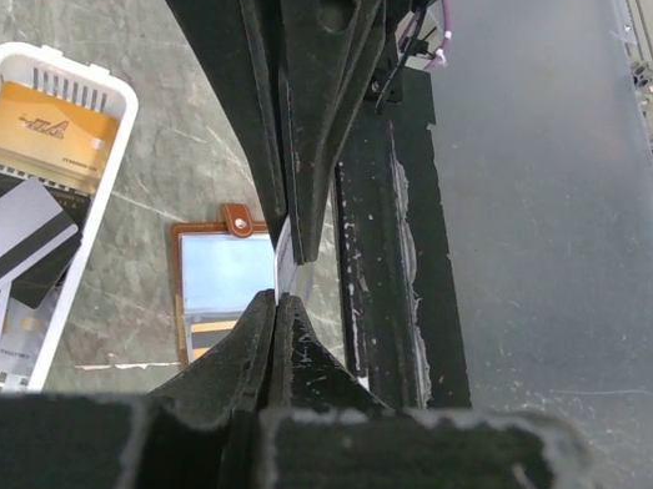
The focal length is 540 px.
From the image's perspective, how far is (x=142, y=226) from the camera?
1.395 ft

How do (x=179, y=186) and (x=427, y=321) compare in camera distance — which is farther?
(x=427, y=321)

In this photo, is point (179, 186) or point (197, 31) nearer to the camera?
point (197, 31)

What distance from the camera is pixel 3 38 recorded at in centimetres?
41.6

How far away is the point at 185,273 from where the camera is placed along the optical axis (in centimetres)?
41.8

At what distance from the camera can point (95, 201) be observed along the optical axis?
374 millimetres

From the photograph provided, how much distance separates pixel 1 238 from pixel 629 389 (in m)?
0.641

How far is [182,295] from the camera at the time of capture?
0.415 metres

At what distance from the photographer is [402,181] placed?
549 mm

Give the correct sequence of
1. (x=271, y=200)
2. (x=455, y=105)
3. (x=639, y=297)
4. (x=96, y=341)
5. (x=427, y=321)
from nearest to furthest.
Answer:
(x=271, y=200) → (x=96, y=341) → (x=427, y=321) → (x=455, y=105) → (x=639, y=297)

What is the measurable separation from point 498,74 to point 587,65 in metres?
0.180

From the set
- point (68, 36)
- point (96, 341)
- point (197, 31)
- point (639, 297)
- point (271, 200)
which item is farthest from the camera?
point (639, 297)

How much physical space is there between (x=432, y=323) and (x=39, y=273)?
0.341 m

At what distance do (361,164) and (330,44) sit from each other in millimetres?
420

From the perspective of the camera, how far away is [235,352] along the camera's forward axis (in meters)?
0.098

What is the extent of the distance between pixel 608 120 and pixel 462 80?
0.249m

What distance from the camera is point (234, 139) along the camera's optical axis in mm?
483

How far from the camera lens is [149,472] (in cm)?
3.6

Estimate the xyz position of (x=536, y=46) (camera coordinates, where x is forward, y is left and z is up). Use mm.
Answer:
(717, -275, 260)

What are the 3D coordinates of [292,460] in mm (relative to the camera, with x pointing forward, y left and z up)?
(32, 2, -13)

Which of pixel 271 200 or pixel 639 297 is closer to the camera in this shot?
pixel 271 200

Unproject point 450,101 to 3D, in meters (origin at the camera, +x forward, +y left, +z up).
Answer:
(0.614, -0.139, 0.161)
